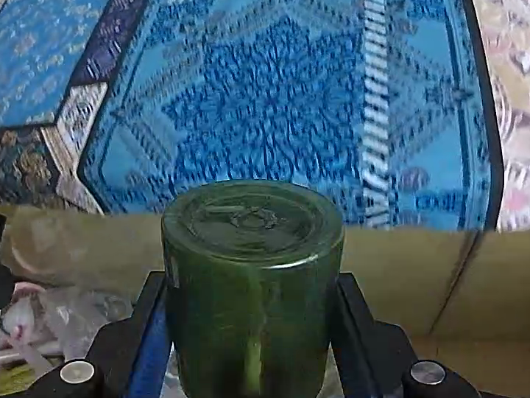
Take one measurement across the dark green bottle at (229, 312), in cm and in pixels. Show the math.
True size ≈ 3.8 cm
Edges: (166, 312), (329, 312)
Apparent size = 329 - 166 = 163 px
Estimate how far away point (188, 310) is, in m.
0.099
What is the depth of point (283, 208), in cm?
11.4
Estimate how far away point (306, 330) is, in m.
0.098
